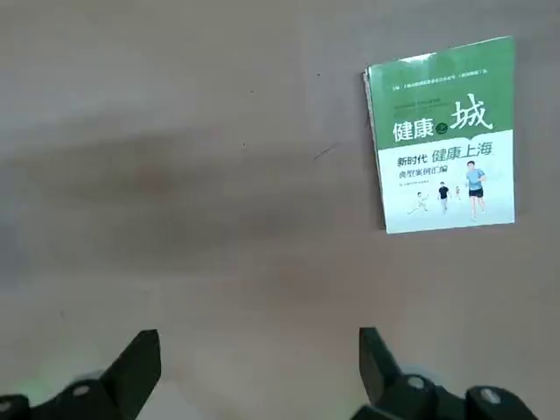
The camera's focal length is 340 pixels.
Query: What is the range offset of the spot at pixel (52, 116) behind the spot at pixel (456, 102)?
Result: 154 mm
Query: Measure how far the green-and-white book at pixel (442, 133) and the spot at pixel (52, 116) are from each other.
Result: 641 mm
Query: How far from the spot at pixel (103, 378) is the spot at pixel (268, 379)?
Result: 630 mm
